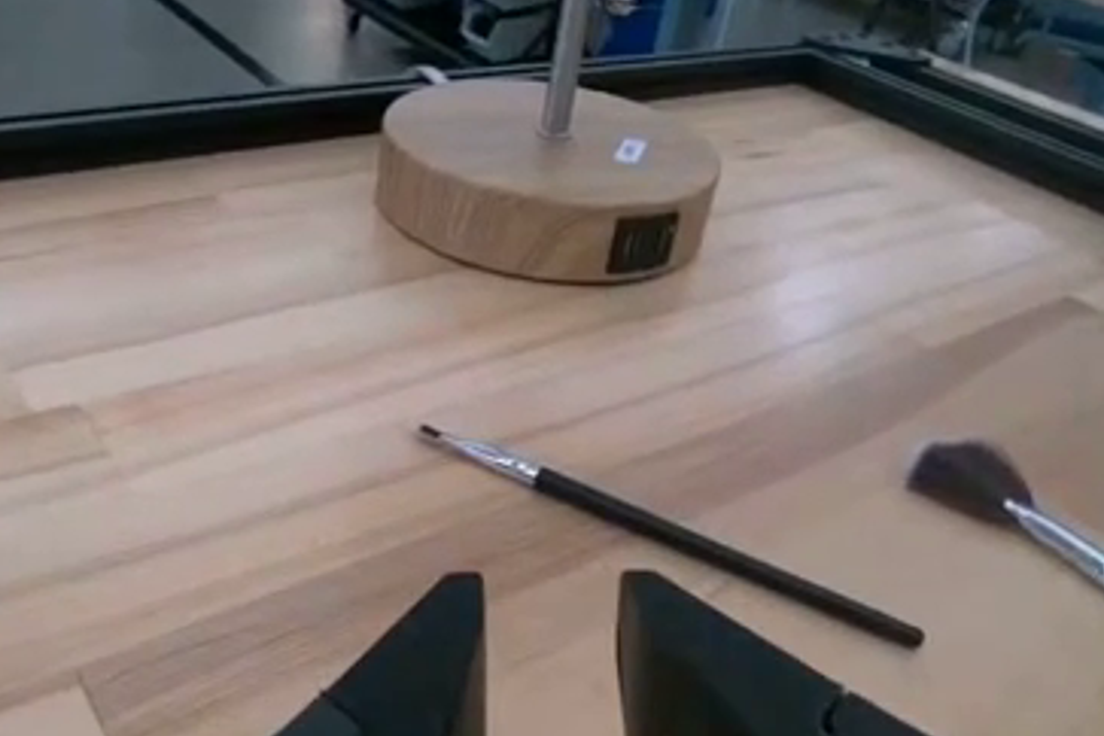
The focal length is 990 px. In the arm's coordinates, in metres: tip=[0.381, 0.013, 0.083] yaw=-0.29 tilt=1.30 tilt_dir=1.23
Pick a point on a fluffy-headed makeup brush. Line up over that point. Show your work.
Fluffy-headed makeup brush: at (962, 475)
Spot straight below the gripper: below the picture
Error right in the picture: about 0.155 m
Error up in the picture: about 0.160 m
Picture right, in the arm's axes = (cos(yaw), sin(yaw)) = (cos(-0.29), sin(-0.29)) = (0.958, -0.286)
Picture up, in the arm's axes = (-sin(yaw), cos(yaw)) = (0.286, 0.958)
Move = error right * picture right + error up * picture up = 0.155 * (0.958, -0.286) + 0.160 * (0.286, 0.958) = (0.194, 0.109) m
Goal = tip + move = (0.381, 0.013) + (0.194, 0.109) = (0.575, 0.122) m
Distance to move = sqrt(0.194^2 + 0.109^2) = 0.223 m
Already lined up (within 0.02 m)? 0.223 >= 0.02, so no
